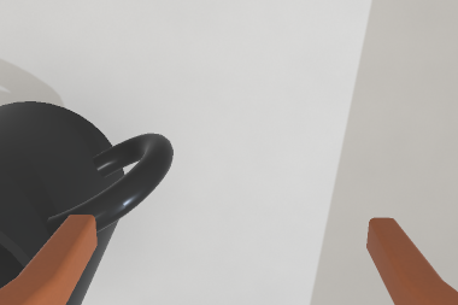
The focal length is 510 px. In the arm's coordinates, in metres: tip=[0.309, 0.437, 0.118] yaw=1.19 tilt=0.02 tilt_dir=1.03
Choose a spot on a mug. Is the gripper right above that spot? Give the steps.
Mug: at (23, 200)
Where the gripper would land: (230, 113)
Error right in the image ≈ -0.062 m
Error up in the image ≈ -0.006 m
Image right, in the arm's axes = (cos(yaw), sin(yaw)) = (cos(1.19), sin(1.19)) = (0.372, 0.928)
Image up, in the arm's axes = (-sin(yaw), cos(yaw)) = (-0.928, 0.372)
Move = error right · image right + error up · image up = -0.062 · (0.372, 0.928) + (-0.006) · (-0.928, 0.372) = (-0.017, -0.060) m
Goal = tip + move = (0.309, 0.437) + (-0.017, -0.060) = (0.292, 0.377) m
Length of the move = √((-0.017)² + (-0.060)²) = 0.062 m
Lined up (within 0.02 m)? 0.062 ≥ 0.02, so no
